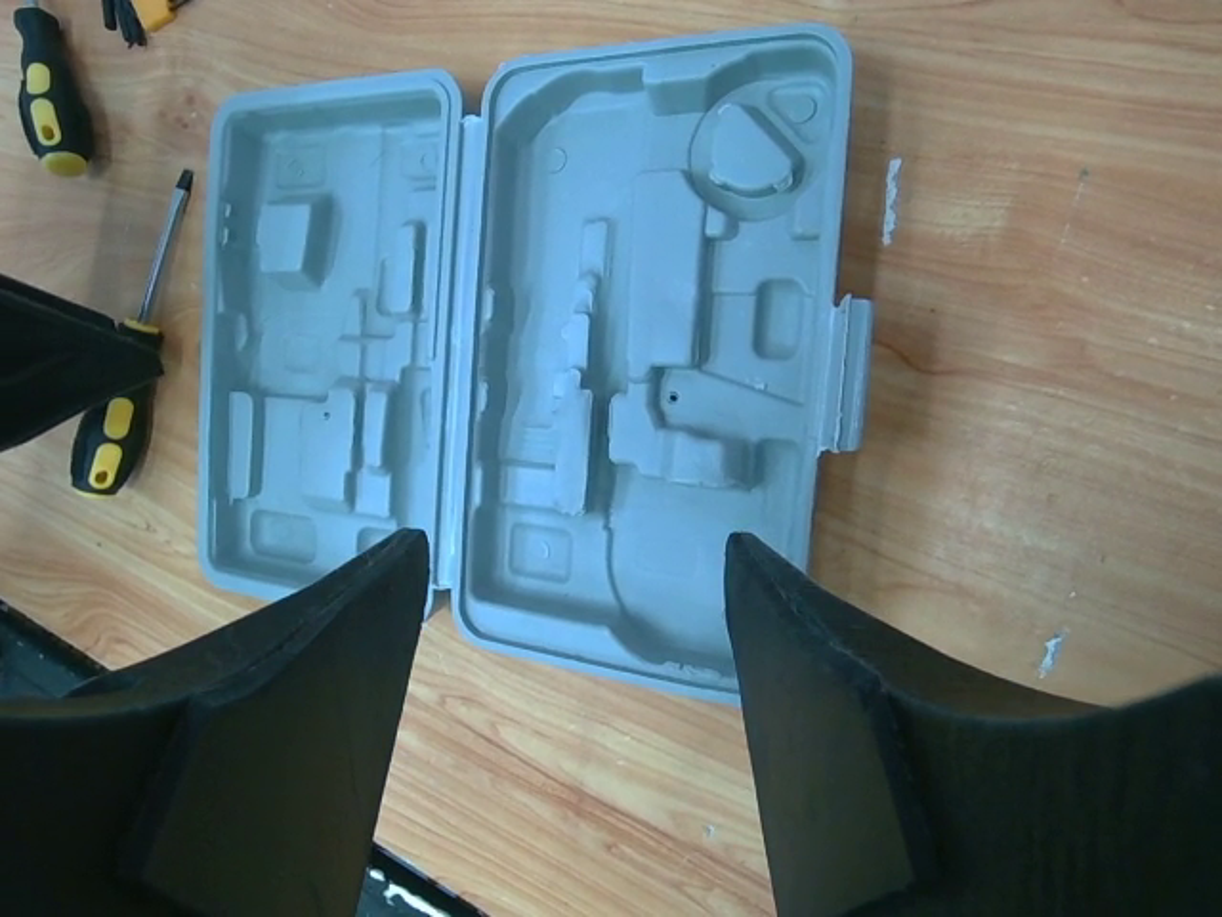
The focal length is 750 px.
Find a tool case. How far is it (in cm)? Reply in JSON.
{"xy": [541, 333], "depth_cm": 26.5}
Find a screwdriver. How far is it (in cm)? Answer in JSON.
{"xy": [117, 428], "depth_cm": 33.8}
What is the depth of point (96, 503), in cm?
37.1
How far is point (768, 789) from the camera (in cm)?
11.3
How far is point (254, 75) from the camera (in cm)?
32.1
